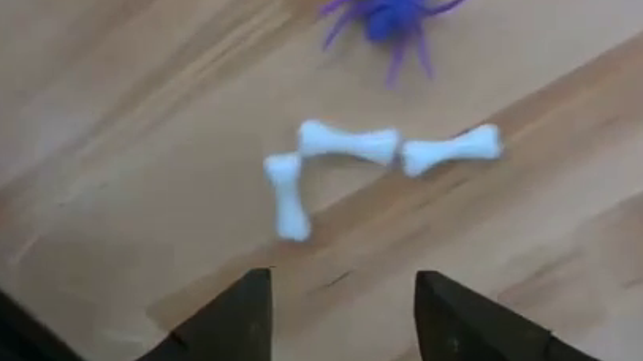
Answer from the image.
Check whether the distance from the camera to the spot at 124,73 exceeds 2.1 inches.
yes

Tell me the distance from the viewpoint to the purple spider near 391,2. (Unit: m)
The camera is 0.120 meters from the purple spider near 391,2.

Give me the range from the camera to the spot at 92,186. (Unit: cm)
It's about 13.5 centimeters away.

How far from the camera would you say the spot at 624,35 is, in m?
Estimated at 0.131 meters.

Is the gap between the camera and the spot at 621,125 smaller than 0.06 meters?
no

